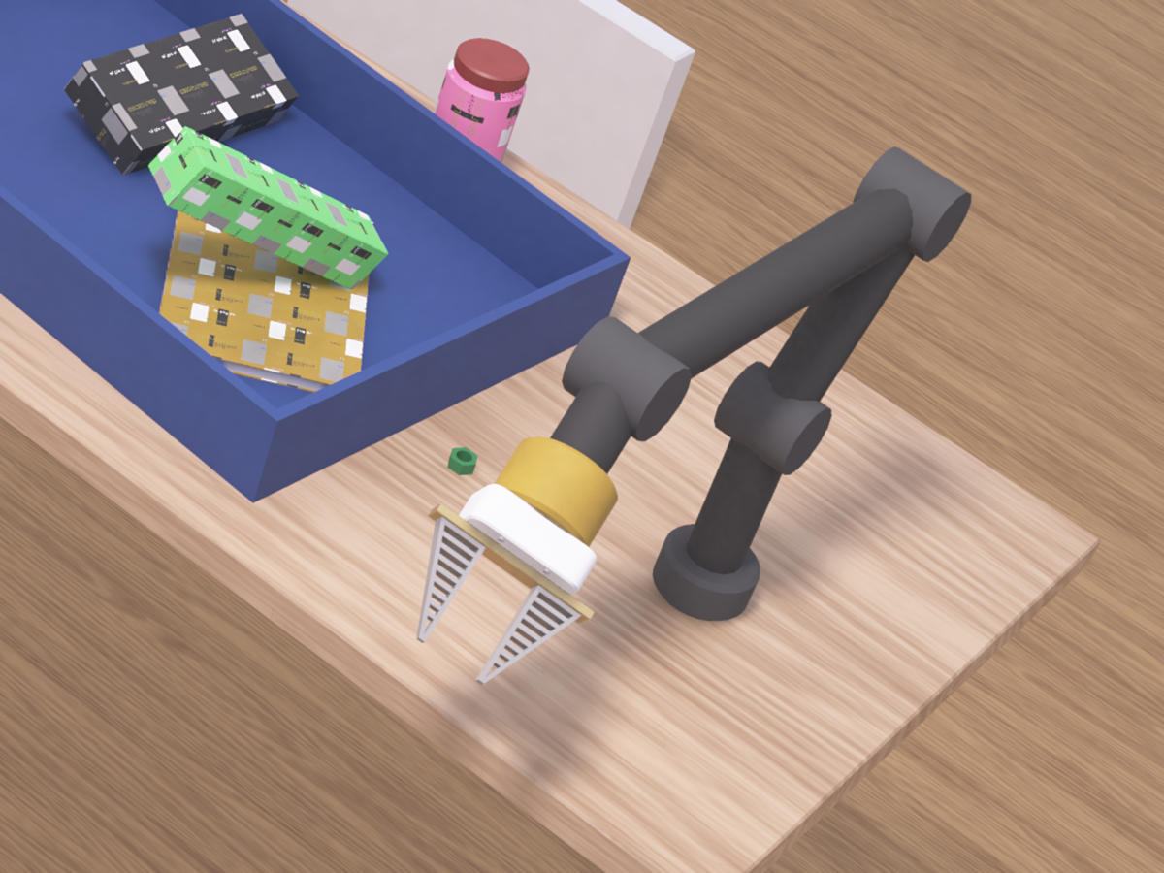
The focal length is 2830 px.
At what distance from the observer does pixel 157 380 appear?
6.506 ft

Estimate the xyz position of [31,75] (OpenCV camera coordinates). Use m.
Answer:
(-0.446, -0.292, 2.289)

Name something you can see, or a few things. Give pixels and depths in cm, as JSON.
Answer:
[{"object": "nut", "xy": [462, 461], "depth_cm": 205.2}]

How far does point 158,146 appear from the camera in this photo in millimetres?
2208

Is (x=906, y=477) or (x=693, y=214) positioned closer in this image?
(x=906, y=477)

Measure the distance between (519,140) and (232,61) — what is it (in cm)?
162.1

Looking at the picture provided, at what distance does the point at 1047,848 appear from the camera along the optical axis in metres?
3.183

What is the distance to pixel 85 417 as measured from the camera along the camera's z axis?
6.499 ft

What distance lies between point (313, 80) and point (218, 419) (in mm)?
483

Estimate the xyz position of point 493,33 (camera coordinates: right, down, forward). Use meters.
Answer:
(-0.121, -0.550, 3.857)

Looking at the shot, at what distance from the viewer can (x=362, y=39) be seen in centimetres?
399.2

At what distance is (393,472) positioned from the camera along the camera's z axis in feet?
6.675

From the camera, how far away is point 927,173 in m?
1.898

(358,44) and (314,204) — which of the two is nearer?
(314,204)

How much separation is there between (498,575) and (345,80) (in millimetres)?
536

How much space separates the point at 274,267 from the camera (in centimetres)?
216.3

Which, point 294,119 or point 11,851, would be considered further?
point 11,851

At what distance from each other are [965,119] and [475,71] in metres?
2.319
